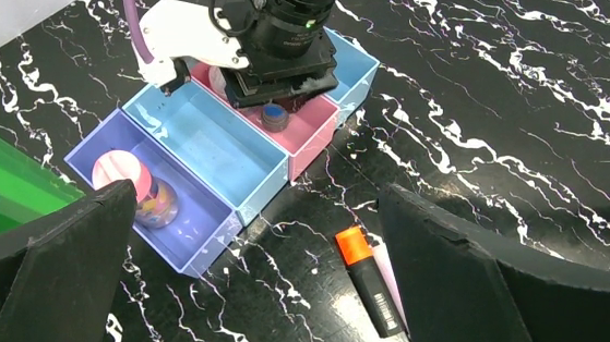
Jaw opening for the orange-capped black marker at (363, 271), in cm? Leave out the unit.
2.6
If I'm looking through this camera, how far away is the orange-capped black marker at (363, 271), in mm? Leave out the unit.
413
